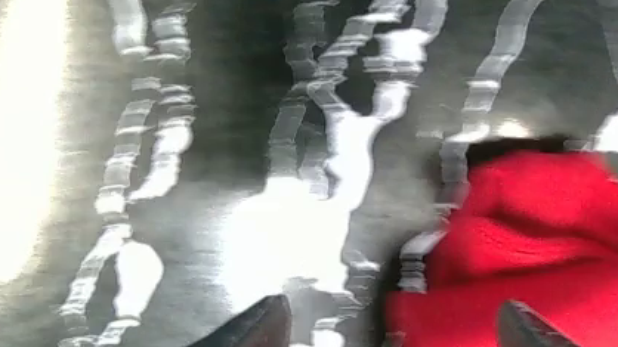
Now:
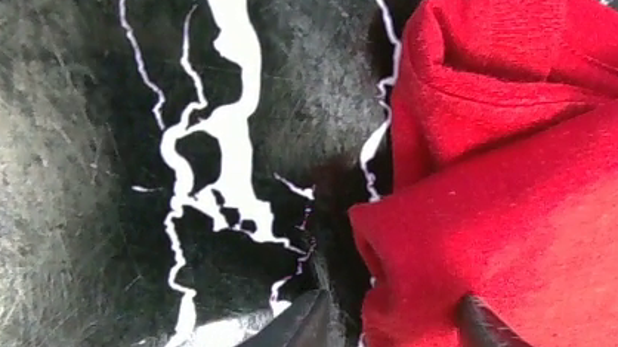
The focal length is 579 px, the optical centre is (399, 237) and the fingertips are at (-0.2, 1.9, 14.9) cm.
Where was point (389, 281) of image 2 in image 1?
[412, 344]
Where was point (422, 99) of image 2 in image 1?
[468, 232]
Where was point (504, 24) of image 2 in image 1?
[544, 193]
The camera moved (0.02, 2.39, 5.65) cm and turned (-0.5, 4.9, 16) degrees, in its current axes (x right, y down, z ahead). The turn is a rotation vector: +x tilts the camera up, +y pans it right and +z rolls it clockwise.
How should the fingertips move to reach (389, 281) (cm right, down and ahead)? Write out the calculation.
Same point in image 1: (412, 344)
Lens distortion: small
With the camera's turn undone = (412, 344) rotated by (0.5, -4.9, -16) degrees = (391, 338)
Shift in y = 338 - 281 = 57 px
Pixels from centre = 338 - 237 = 101 px
Depth = (focal length * move down - pixels from centre * move ahead) / shift = (579 * 2.39 - 101 * 5.65) / 57 = (1383.81 - 570.65) / 57 = 813.16 / 57 = 14.3 cm
Right of the camera = (x - centre x) * depth / focal length = (389 - 399) * 14.3 / 579 = -0.2 cm
Down from the camera = (y - centre y) * depth / focal length = (281 - 237) * 14.3 / 579 = 1.1 cm
Offset = (right, down, depth) - fingertips = (-0.2, 1.1, 14.3) - (-0.2, 1.9, 14.9) = (0.0, -0.8, -0.6) cm
Between the fingers? maybe
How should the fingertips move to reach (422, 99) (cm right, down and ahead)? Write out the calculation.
Same point in image 1: (468, 232)
Lens distortion: small
With the camera's turn undone = (468, 232) rotated by (0.5, -4.9, -16) degrees = (414, 215)
Shift in y = 215 - 99 = 116 px
Pixels from centre = 215 - 237 = -22 px
Depth = (focal length * move down - pixels from centre * move ahead) / shift = (579 * 2.39 - (-22) * 5.65) / 116 = (1383.81 - (-124.3)) / 116 = 1508.11 / 116 = 13.0 cm
Right of the camera = (x - centre x) * depth / focal length = (422 - 399) * 13.0 / 579 = 0.5 cm
Down from the camera = (y - centre y) * depth / focal length = (99 - 237) * 13.0 / 579 = -3.1 cm
Offset = (right, down, depth) - fingertips = (0.5, -3.1, 13.0) - (-0.2, 1.9, 14.9) = (0.7, -5.0, -1.9) cm
Between the fingers? no
